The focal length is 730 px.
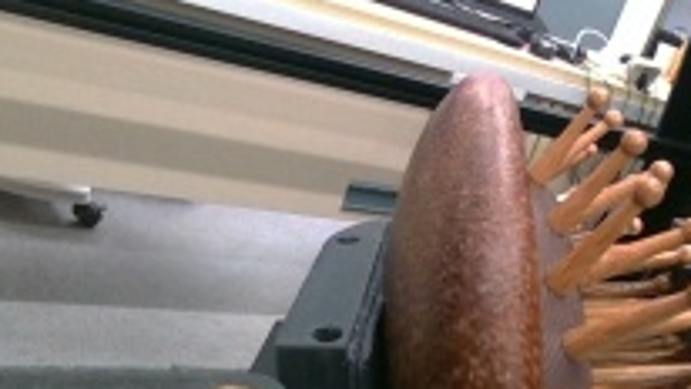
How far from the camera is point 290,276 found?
187.5 centimetres

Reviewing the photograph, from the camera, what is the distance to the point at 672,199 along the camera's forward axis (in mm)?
1320

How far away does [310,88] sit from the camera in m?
1.353

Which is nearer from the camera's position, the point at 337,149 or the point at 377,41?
the point at 377,41

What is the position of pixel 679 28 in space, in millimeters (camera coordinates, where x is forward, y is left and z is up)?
(4692, -2250, 1130)

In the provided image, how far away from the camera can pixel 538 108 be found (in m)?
1.119

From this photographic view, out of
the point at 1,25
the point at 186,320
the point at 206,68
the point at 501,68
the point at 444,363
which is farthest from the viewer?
the point at 186,320

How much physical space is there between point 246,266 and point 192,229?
199mm

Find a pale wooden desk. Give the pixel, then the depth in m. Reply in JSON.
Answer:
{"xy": [85, 72], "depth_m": 1.244}

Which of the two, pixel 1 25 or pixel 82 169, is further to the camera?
pixel 82 169

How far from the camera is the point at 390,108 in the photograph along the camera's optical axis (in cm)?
141.6

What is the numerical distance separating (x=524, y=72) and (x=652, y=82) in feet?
1.165

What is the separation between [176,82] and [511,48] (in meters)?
0.686

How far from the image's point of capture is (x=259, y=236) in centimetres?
203.4

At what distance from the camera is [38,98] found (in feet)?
4.091

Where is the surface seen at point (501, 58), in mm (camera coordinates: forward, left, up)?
(1431, -312, 269)

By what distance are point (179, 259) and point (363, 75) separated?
0.943m

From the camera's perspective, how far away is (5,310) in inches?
57.88
